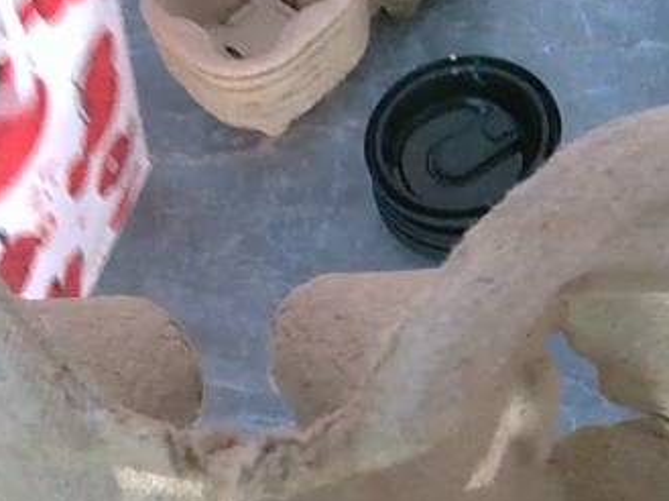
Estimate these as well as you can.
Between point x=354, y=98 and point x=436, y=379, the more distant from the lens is point x=354, y=98.
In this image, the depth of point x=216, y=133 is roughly 48.1 centimeters.
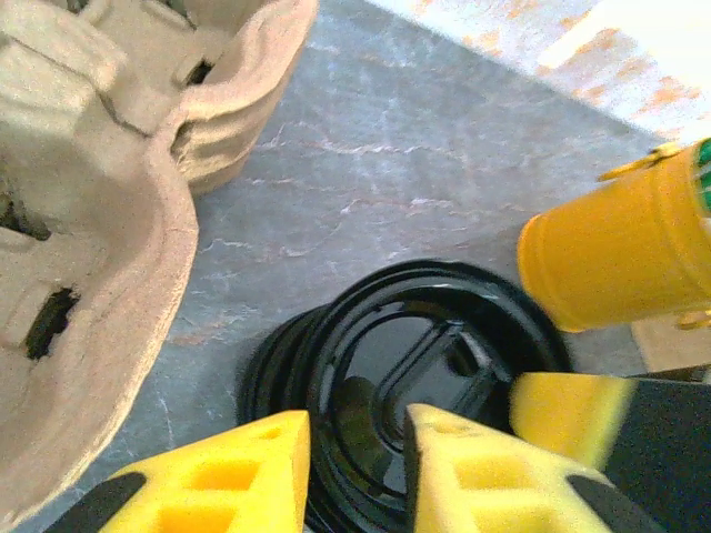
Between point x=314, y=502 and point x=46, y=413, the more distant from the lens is point x=314, y=502.
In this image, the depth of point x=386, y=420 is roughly 14.2 centimeters.
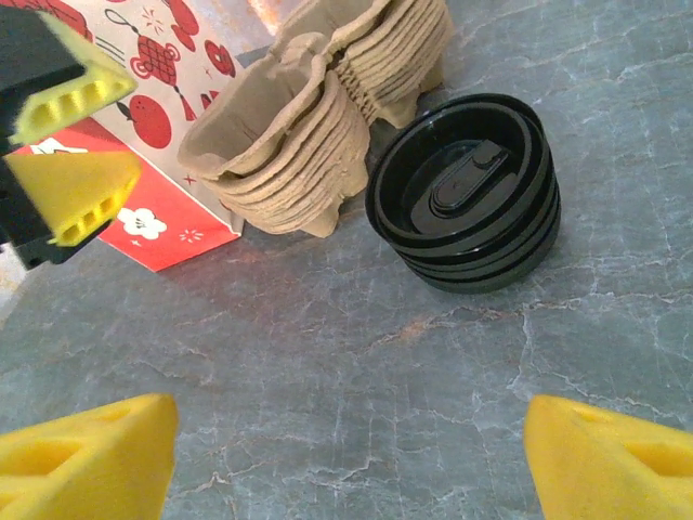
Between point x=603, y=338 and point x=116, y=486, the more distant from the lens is point x=603, y=338.
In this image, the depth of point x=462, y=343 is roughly 22.5 centimeters.
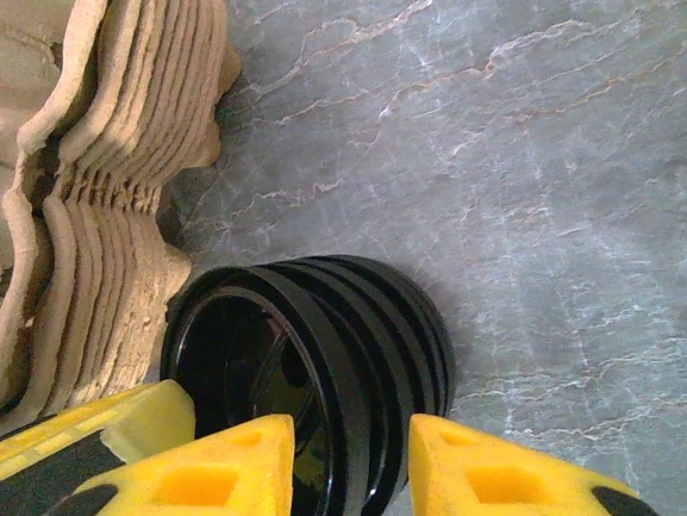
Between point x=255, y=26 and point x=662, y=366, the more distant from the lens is point x=255, y=26.
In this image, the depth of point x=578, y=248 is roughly 17.6 centimeters.
